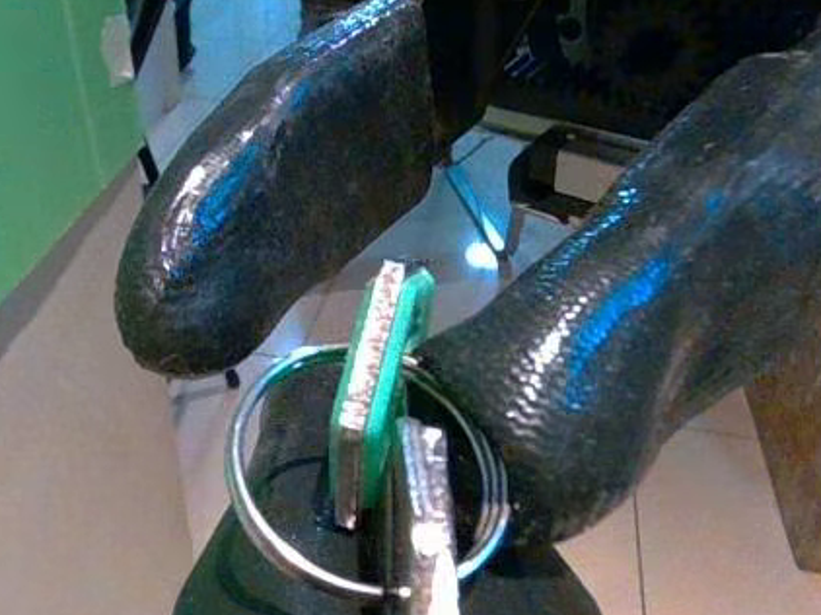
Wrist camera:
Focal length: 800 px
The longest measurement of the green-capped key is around 24 millimeters.
